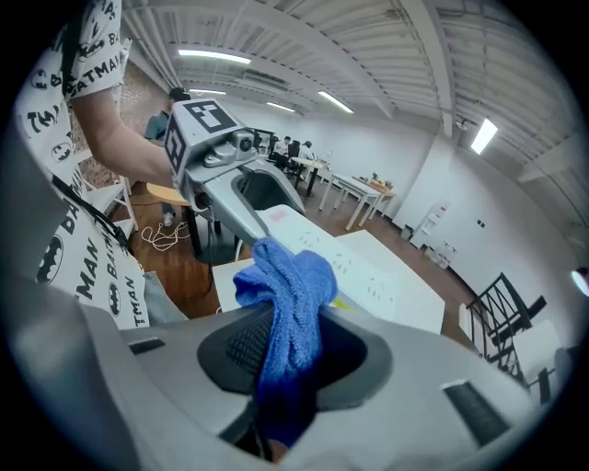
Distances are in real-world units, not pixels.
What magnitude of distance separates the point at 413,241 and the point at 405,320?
343.4 cm

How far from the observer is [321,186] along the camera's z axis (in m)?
4.26

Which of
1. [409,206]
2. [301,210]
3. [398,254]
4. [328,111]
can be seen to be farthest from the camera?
[328,111]

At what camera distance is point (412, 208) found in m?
2.78

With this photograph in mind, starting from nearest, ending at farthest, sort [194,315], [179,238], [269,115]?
[194,315], [179,238], [269,115]

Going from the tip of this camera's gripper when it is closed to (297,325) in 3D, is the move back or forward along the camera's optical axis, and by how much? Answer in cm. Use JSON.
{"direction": "back", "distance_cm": 2.0}

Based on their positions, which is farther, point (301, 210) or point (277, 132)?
point (277, 132)

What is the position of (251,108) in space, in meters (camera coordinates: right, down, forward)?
(-1.680, -4.758, 4.107)

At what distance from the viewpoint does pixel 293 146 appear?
360.6 centimetres

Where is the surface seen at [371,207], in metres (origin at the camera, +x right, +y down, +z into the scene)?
(1.556, -0.509, 2.617)

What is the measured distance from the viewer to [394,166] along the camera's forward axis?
304.0 cm

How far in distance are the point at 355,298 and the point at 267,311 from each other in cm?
7.1

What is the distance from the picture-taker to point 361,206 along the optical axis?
2152 mm

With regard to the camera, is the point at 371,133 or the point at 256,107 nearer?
the point at 371,133

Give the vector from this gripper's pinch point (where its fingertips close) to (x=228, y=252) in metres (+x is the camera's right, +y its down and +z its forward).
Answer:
(-0.704, 0.164, 1.272)

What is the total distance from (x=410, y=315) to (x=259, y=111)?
664.9cm

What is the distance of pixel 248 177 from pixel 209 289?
1212 mm

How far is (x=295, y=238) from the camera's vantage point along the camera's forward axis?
137 millimetres

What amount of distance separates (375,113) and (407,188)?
7.877 feet

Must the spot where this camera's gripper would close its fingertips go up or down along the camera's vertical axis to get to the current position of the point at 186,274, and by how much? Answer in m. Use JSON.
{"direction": "down", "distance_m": 0.334}

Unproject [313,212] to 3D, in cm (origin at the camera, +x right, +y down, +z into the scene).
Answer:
(35.1, -39.9, 270.1)

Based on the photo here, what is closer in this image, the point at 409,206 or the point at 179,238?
the point at 179,238

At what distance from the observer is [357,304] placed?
10.1 cm

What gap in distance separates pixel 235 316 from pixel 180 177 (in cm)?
15.0

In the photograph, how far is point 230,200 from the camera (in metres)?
0.13

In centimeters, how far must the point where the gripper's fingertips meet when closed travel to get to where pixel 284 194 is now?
12.9

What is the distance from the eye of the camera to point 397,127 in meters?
2.68
